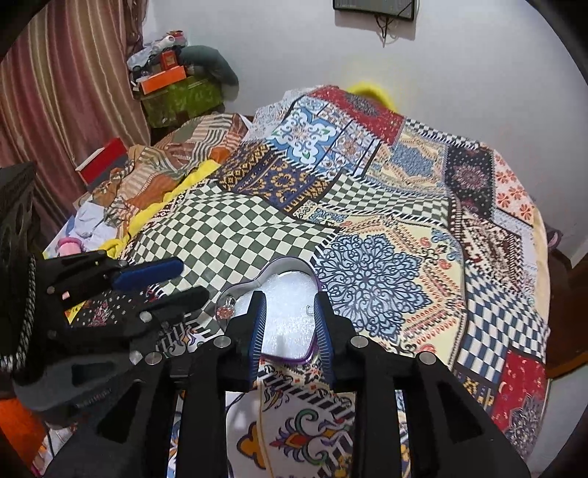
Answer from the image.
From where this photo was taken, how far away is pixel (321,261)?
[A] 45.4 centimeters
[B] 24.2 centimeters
[B]
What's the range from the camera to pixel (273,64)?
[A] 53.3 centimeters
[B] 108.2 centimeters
[B]
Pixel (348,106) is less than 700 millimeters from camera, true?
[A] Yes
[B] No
[A]
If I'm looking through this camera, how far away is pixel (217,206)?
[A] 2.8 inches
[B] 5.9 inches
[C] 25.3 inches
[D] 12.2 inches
[D]
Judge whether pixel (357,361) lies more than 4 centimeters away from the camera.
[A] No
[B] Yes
[B]
